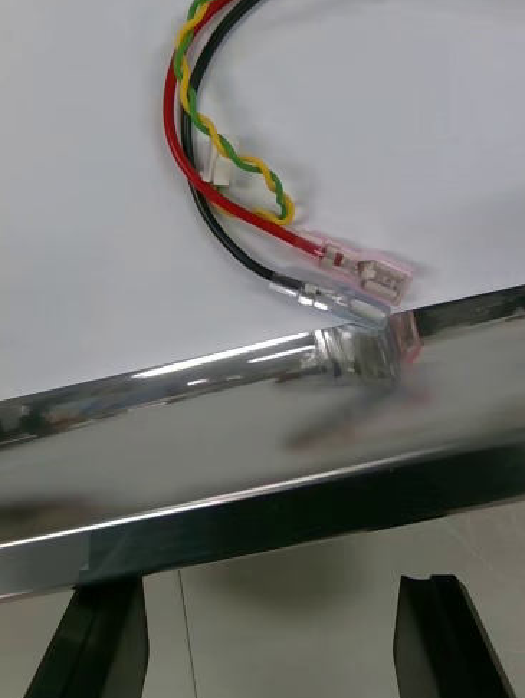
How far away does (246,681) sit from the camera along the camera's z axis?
137 millimetres

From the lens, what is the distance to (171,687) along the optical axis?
139 millimetres

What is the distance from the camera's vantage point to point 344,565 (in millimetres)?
127

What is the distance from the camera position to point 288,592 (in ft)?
0.426

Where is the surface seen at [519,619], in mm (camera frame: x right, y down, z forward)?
(57, 60, 127)

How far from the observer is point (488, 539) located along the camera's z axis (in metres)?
0.123

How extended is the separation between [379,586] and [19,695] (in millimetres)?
92

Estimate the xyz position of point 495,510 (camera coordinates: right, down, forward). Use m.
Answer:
(0.049, 0.034, 0.121)

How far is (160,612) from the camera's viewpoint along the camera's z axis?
134 mm

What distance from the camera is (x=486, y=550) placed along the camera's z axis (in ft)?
0.405

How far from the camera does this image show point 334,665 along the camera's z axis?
0.439ft

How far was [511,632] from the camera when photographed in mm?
128

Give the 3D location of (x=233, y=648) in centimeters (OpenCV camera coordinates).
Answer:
(-0.7, 6.9, 13.5)

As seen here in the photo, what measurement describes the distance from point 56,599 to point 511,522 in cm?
10.4
